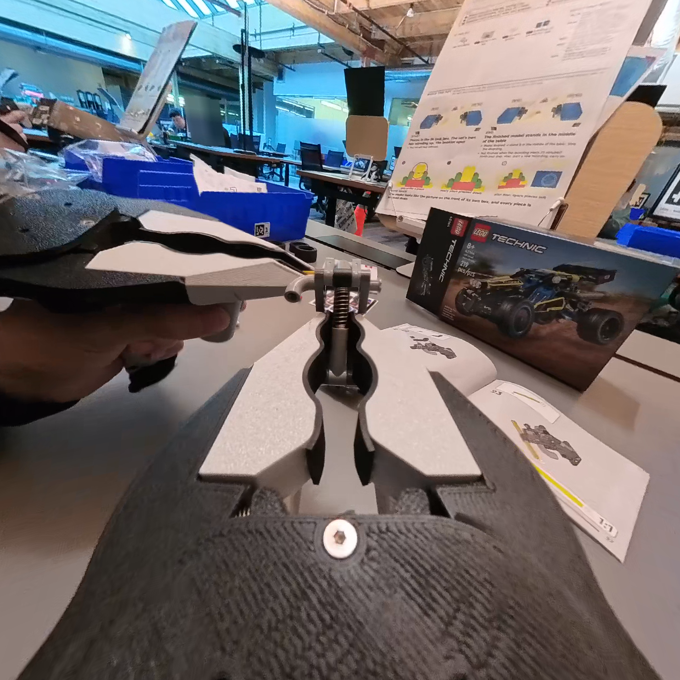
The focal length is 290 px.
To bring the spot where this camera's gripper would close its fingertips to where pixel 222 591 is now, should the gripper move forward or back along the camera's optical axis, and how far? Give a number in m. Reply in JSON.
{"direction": "back", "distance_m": 0.109}

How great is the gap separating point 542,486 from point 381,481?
0.116 ft

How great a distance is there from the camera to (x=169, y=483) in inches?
2.42

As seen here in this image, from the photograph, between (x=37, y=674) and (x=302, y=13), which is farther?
(x=302, y=13)

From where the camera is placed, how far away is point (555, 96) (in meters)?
0.41

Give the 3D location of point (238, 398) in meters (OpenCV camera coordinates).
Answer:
(-0.030, 0.017, 0.083)

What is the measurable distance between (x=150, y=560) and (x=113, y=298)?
0.367ft

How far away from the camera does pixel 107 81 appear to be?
4.85 meters

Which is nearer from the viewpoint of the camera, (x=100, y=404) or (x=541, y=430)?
(x=100, y=404)

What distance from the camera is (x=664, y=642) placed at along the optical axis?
142 millimetres

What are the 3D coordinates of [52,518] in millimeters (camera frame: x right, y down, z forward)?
(-150, 93, 149)

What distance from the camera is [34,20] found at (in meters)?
4.08

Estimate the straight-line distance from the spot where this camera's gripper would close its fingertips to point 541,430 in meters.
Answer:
0.22

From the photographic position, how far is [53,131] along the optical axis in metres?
1.23

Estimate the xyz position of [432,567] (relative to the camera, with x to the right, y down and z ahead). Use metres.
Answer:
(0.015, 0.037, 0.046)

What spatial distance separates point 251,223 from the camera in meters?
0.56

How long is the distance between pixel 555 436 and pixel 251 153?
12.574 ft

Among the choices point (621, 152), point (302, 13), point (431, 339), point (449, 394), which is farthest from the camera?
point (302, 13)

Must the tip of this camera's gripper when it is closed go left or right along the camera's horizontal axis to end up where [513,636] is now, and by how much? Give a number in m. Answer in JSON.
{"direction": "right", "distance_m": 0.024}

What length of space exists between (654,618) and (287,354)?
0.24 metres

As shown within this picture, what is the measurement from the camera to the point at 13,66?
13.740 feet

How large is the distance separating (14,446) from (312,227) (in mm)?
771

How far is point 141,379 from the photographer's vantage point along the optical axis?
0.659 feet

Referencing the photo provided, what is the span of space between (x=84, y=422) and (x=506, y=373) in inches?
15.48

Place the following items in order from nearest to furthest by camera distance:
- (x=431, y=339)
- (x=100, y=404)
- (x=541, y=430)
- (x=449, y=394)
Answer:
(x=449, y=394)
(x=100, y=404)
(x=541, y=430)
(x=431, y=339)

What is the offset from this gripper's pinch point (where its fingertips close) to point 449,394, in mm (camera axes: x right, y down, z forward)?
(33, 31, -68)

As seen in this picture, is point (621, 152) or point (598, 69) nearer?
point (621, 152)
